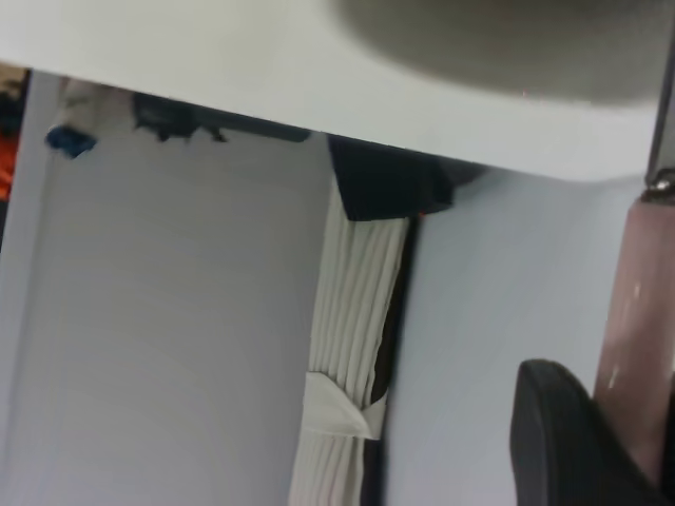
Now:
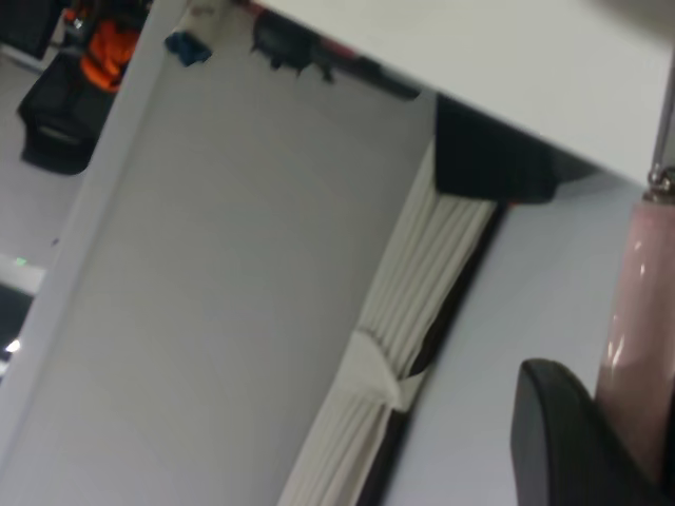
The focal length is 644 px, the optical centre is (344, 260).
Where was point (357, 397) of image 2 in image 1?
[327, 439]
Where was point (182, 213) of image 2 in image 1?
[106, 303]
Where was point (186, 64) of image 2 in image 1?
[73, 156]
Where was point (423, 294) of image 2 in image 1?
[363, 320]
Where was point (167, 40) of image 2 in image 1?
[47, 137]
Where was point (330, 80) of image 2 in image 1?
[222, 139]
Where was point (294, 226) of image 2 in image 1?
[223, 286]
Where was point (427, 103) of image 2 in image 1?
[319, 141]
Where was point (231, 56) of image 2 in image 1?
[117, 138]
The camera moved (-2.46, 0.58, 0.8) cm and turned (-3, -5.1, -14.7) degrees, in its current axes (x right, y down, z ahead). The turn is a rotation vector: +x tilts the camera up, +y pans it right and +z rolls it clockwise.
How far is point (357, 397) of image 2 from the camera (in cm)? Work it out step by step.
In image 1: (327, 439)
Lens distortion: small
With the camera's turn undone = (327, 439) rotated by (3, 5.1, 14.7) degrees = (344, 401)
Disparity in x = 344 − 357 = -13 px
Pixels from centre = 344 − 344 = 0 px
Depth = (focal length × move right − pixels from centre × move ahead) / disparity = (644 × (-2.46) − 0 × 0.8) / (-13) = (-1584.24 − 0) / (-13) = -1584.24 / (-13) = 121.9 cm
